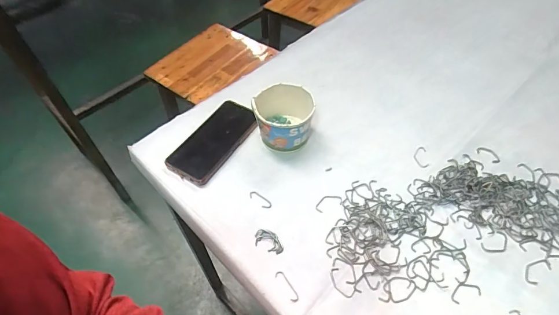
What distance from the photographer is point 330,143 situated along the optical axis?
580mm

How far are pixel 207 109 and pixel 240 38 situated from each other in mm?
480

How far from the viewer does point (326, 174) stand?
21.45 inches

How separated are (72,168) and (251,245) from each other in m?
1.397

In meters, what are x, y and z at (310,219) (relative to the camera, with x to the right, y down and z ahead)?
(0.044, 0.088, 0.497)

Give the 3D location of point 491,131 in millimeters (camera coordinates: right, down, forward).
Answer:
(350, -44, 581)

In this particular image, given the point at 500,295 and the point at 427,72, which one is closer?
the point at 500,295

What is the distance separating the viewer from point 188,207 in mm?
512

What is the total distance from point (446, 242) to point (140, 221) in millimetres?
1199

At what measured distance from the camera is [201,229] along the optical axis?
49.6 cm

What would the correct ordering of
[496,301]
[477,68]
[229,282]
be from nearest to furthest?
1. [496,301]
2. [477,68]
3. [229,282]

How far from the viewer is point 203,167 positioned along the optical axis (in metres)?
0.534

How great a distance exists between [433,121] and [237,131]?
332mm

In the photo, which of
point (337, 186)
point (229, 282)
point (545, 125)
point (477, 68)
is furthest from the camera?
point (229, 282)

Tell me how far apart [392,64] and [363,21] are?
0.152 metres

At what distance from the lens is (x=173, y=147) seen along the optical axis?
0.573 metres

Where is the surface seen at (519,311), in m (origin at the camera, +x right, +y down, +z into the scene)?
(0.284, 0.182, 0.416)

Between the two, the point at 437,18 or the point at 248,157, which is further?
the point at 437,18

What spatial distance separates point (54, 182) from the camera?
155.8cm

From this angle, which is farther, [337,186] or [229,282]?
[229,282]

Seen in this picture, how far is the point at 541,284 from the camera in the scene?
1.423 ft

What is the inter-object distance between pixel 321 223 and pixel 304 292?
9.9 cm

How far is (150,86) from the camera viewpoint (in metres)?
1.308
